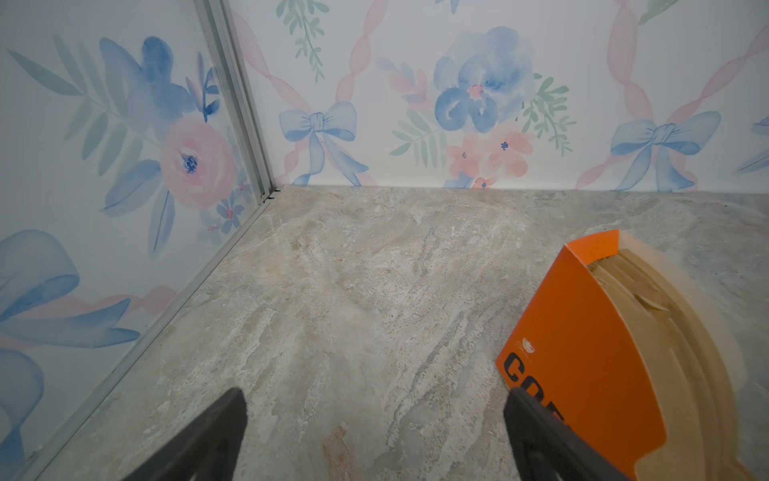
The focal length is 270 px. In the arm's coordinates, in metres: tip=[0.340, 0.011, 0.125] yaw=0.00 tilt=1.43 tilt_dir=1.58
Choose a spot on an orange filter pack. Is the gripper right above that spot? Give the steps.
Orange filter pack: at (583, 346)
Where the gripper would land: below the picture
Offset right in the picture: about 0.109 m
Offset up in the picture: about 0.040 m
Picture right, in the arm's axes = (cos(yaw), sin(yaw)) = (cos(0.00), sin(0.00)) = (1.000, 0.000)
Picture up, in the arm's axes = (-sin(yaw), cos(yaw)) = (0.000, 1.000)
Move = offset right * picture right + offset up * picture up = 0.109 * (1.000, 0.000) + 0.040 * (0.000, 1.000) = (0.109, 0.040) m
Target = tip + move = (0.340, 0.011) + (0.109, 0.040) = (0.449, 0.051) m
Length of the move = sqrt(0.109^2 + 0.040^2) = 0.116 m
Lined up (within 0.02 m)? 0.116 >= 0.02, so no
